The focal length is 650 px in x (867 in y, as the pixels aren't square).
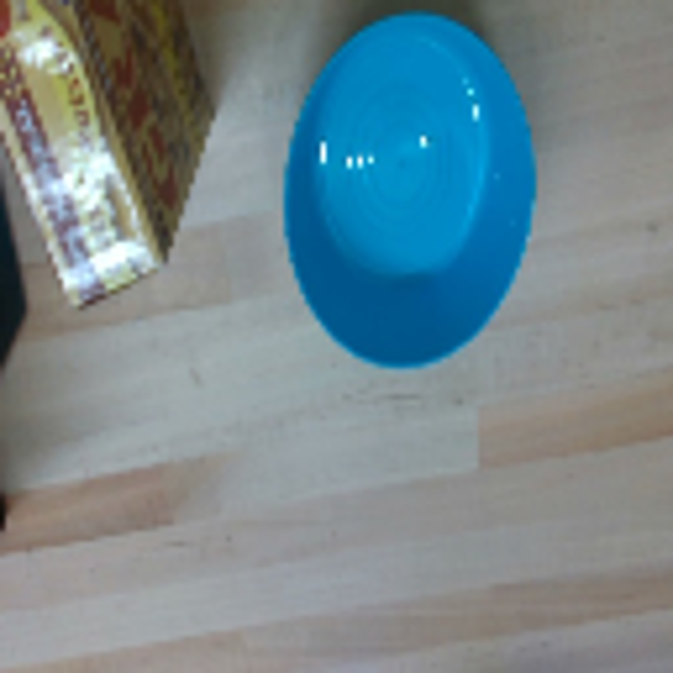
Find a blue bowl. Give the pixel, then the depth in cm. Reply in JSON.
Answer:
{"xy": [407, 186], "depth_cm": 35.7}

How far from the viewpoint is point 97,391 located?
398 mm

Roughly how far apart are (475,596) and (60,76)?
0.37 meters

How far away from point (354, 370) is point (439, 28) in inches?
6.06

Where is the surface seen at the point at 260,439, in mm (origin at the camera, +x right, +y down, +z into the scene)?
(-49, 50, 413)

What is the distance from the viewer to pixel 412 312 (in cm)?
35.4

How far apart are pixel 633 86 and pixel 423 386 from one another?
0.17 metres

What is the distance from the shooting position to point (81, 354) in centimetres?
39.0

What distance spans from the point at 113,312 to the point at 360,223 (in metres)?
0.15

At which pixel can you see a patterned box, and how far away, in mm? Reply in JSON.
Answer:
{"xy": [102, 144], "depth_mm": 208}

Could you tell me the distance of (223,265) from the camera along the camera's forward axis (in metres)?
0.38

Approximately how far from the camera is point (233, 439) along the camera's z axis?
413 millimetres

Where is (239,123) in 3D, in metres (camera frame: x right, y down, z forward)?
(-0.053, -0.085, 0.350)

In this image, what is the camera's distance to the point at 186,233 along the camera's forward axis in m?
0.37

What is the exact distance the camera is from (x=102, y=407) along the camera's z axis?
15.83 inches

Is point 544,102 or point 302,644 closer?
point 544,102

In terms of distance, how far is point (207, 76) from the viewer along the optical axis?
0.34 m
